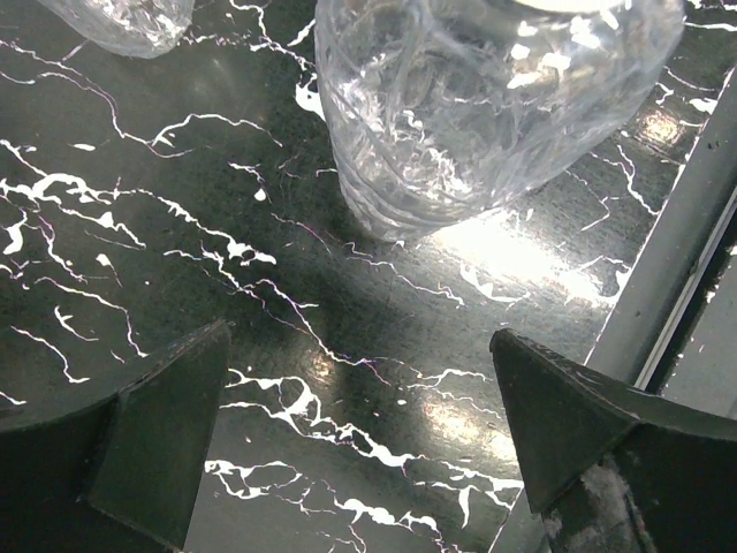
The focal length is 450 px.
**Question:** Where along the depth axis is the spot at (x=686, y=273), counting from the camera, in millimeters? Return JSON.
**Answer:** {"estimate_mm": 249}

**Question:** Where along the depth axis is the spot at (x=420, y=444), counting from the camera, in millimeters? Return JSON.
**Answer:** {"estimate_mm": 244}

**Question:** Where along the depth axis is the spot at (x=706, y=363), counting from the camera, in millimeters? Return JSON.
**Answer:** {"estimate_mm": 241}

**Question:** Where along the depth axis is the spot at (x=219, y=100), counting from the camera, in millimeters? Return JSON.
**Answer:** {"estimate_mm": 233}

